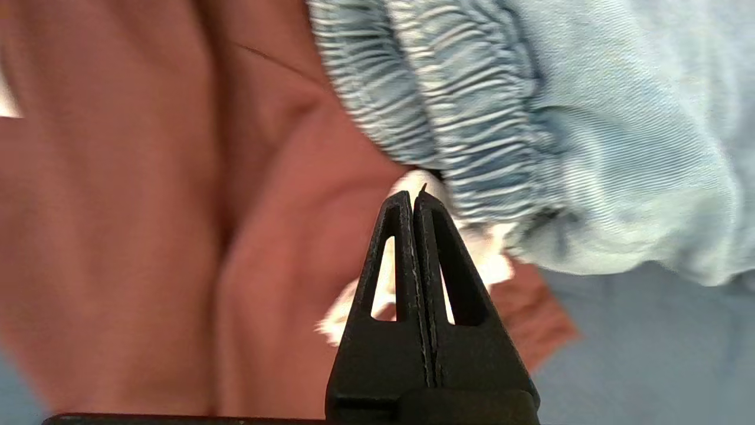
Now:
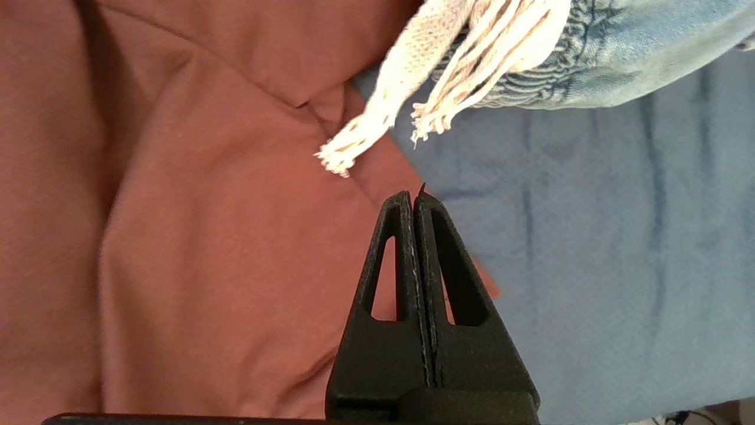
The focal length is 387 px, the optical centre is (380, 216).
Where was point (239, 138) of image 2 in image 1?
[355, 179]
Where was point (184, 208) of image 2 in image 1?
[298, 247]
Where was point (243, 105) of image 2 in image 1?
[362, 147]
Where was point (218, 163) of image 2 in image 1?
[333, 204]
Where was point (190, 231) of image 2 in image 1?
[302, 269]
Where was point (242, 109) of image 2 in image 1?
[360, 151]
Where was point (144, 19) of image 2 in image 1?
[276, 61]
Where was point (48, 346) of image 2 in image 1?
[170, 377]
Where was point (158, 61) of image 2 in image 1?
[286, 103]
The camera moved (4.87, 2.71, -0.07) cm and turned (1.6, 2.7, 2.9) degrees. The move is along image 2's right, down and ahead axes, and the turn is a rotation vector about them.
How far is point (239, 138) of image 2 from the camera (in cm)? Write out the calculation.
In image 1: (355, 179)
Lens distortion: small
With the camera's turn undone = (355, 179) rotated by (-1.6, -2.7, -2.9) degrees = (335, 192)
Parallax in x = 335 - 239 = 96 px
Pixels from centre = 335 - 380 = -45 px
Depth = (focal length * move right - pixels from centre * move ahead) / parallax = (387 * 4.87 - (-45) * (-0.07)) / 96 = (1884.69 - 3.15) / 96 = 1881.54 / 96 = 19.6 cm
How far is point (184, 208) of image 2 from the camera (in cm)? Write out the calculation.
In image 1: (298, 247)
Lens distortion: small
With the camera's turn undone = (298, 247) rotated by (-1.6, -2.7, -2.9) degrees = (280, 263)
Parallax in x = 280 - 184 = 96 px
Pixels from centre = 280 - 380 = -100 px
Depth = (focal length * move right - pixels from centre * move ahead) / parallax = (387 * 4.87 - (-100) * (-0.07)) / 96 = (1884.69 - 7) / 96 = 1877.69 / 96 = 19.6 cm
